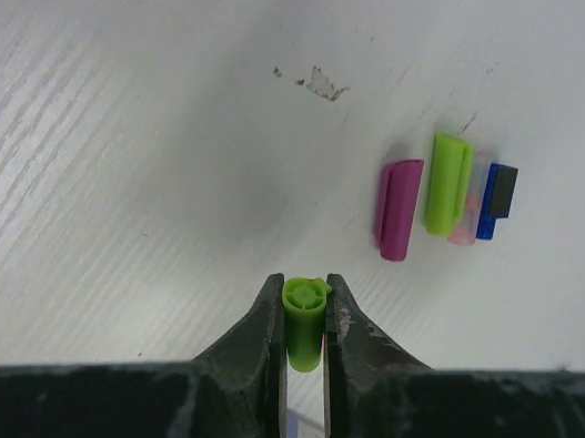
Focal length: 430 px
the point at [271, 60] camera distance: 0.146 metres
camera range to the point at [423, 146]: 0.173 metres
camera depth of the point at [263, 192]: 0.159 metres
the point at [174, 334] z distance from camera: 0.165 metres
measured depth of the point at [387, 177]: 0.169 metres
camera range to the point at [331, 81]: 0.154 metres
